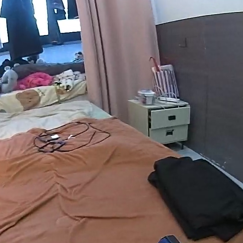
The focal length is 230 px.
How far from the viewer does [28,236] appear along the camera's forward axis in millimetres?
266

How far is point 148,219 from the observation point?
306mm

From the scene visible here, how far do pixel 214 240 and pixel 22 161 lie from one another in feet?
1.47

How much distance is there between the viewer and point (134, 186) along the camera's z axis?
40.0cm

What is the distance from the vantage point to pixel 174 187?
1.106ft

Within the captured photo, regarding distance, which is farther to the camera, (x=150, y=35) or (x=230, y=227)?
(x=150, y=35)

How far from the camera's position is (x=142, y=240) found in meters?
0.27

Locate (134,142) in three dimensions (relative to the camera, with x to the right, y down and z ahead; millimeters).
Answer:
(33, 54, 600)

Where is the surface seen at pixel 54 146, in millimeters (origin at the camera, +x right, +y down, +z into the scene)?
(-185, 67, 608)

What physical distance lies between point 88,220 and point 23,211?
4.47 inches

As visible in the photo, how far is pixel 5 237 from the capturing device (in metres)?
0.26

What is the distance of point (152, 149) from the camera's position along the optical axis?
0.55 meters

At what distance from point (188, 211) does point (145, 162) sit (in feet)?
0.69

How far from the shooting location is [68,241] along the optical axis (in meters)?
0.26

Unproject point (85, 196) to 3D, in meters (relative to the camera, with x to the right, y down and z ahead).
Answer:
(-0.059, 0.127, 0.369)

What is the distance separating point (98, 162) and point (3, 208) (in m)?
0.23

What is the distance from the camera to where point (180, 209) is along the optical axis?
0.29 metres

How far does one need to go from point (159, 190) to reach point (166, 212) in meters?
0.05

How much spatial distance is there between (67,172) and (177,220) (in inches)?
9.99
